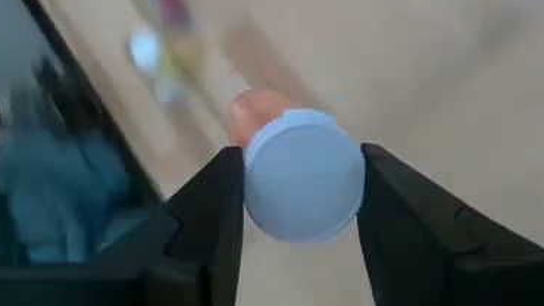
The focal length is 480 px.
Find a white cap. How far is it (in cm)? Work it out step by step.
Location: (303, 152)
Opposite edges: (304, 109), (304, 242)
Apparent size = 242 - 109 = 133 px
True size ≈ 2.8 cm
Depth = focal length * true size / apparent size = 480 * 2.8 / 133 = 10.1 cm
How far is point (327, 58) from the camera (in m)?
0.34
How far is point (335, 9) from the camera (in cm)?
33.6
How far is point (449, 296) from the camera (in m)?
0.06
